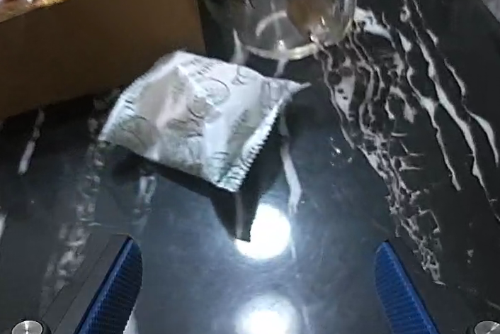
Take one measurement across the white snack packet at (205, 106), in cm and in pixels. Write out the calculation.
Physical size ≈ 6.4 cm
Edges: (181, 169), (223, 62)
Apparent size = √((223 - 181)² + (169 - 62)²) = 115 px
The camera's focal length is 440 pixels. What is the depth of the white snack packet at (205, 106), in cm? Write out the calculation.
Distance from the camera = focal length × physical size / apparent size = 440 × 6.4 / 115 = 24.5 cm
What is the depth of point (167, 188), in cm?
24.1
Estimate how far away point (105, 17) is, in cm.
26.2
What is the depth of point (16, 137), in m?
0.290
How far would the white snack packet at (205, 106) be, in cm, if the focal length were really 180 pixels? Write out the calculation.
Distance from the camera = focal length × physical size / apparent size = 180 × 6.4 / 115 = 10.0 cm
